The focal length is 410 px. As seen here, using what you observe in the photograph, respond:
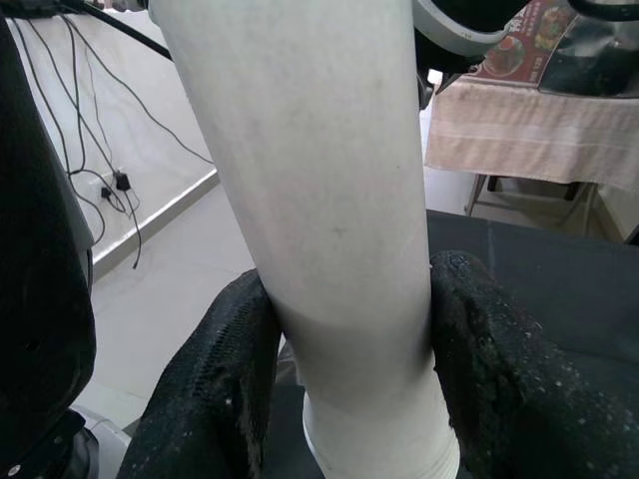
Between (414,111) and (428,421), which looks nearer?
(414,111)

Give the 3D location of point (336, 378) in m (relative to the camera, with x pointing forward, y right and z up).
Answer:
(0.085, 0.003, -0.030)

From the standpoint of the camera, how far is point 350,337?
3.00 inches

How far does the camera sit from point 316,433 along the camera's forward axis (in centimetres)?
10.2

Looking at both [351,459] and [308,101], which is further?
[351,459]

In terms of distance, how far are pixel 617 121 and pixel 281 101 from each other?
4.097 ft

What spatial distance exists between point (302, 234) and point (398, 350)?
0.110 feet

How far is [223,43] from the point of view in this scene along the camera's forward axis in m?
0.06

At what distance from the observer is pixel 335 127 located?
0.06 metres

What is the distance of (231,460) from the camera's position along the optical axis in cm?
6.2

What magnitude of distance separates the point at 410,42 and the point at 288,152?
1.03 inches

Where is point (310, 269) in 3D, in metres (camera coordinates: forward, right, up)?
(0.068, -0.002, -0.006)

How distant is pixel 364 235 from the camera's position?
6.5cm

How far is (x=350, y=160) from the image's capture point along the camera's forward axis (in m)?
0.06

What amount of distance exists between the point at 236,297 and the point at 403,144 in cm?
4.2

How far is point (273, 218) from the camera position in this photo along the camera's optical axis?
6.6cm
